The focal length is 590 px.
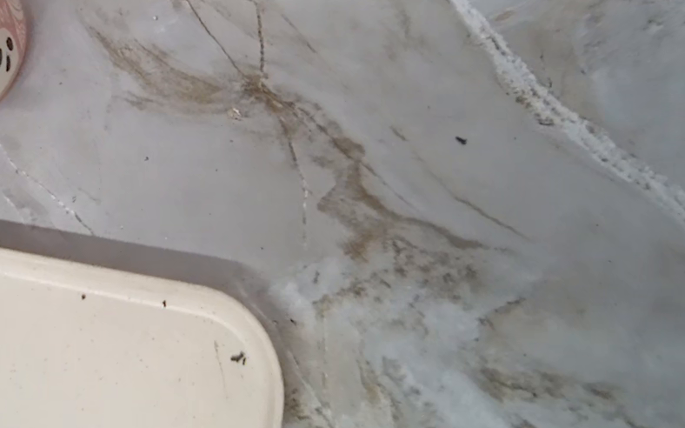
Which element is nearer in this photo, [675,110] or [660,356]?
[660,356]

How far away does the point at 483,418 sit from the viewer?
0.230m

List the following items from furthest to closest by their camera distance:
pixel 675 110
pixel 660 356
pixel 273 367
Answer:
pixel 675 110
pixel 660 356
pixel 273 367

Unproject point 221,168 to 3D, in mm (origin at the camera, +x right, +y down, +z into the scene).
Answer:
(-52, -18, 241)

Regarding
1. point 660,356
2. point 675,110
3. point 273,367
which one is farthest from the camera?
point 675,110

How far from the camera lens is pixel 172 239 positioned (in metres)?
0.232

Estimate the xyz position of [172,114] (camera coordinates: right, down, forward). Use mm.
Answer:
(-74, -40, 244)

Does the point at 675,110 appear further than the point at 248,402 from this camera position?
Yes

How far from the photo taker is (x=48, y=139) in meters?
0.236

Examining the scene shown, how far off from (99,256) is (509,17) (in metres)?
0.194

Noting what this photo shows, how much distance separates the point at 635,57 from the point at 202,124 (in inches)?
6.77

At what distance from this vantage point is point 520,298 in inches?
9.50

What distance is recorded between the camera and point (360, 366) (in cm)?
22.9

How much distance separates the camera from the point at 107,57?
0.248 m

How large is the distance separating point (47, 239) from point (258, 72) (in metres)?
0.113

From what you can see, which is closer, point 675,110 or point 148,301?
point 148,301

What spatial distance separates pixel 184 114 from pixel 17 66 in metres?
0.080

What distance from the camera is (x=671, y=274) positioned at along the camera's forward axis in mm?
249

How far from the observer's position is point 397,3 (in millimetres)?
266

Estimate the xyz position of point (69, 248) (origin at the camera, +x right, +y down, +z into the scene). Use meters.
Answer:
(-0.114, 0.014, 0.226)

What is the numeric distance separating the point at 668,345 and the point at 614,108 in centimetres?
8.2

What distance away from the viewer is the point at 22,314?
8.48 inches

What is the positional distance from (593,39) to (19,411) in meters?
0.265
